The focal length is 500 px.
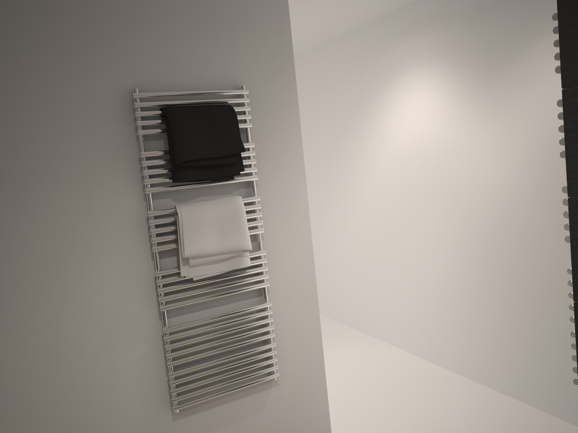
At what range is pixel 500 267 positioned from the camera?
298 centimetres

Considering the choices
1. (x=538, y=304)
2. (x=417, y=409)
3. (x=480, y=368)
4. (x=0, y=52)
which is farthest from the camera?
(x=480, y=368)

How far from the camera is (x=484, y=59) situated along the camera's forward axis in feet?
9.51

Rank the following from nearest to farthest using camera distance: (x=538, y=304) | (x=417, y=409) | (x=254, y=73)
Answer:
1. (x=254, y=73)
2. (x=538, y=304)
3. (x=417, y=409)

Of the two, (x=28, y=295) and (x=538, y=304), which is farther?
(x=538, y=304)

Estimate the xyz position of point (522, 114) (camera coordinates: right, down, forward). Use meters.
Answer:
(1.27, -0.46, 2.72)

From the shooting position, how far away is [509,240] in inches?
114

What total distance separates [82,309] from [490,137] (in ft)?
7.72

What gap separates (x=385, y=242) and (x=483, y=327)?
101cm

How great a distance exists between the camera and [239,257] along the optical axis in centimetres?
205

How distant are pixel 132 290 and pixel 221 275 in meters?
0.35

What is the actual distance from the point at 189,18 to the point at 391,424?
2417 mm

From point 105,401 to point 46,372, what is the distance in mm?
248

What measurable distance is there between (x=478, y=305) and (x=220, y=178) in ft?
6.65

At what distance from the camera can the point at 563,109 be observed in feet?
4.21

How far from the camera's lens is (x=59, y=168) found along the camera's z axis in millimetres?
1801

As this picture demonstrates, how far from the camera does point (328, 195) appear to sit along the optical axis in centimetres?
457

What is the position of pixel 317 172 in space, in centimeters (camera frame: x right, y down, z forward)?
(27, -26, 470)

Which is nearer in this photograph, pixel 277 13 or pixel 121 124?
pixel 121 124

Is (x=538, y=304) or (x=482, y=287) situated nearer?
(x=538, y=304)

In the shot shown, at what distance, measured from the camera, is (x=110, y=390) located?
6.25 ft

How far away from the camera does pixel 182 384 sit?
204 cm

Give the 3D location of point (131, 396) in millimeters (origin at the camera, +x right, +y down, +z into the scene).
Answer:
(-611, 763, 1944)
